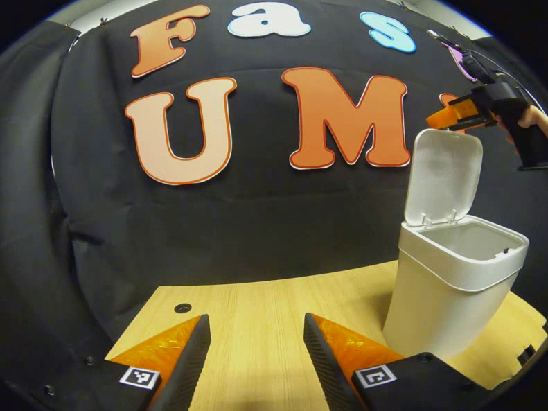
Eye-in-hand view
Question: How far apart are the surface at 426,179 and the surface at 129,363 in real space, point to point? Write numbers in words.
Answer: Four hundred fifty-six millimetres.

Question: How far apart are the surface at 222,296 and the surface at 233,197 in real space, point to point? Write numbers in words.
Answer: Three hundred thirty-four millimetres.

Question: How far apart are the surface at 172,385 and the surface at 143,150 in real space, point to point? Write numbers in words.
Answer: Five hundred eighty-seven millimetres.

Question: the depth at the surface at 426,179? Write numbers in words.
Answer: Three hundred thirty millimetres.

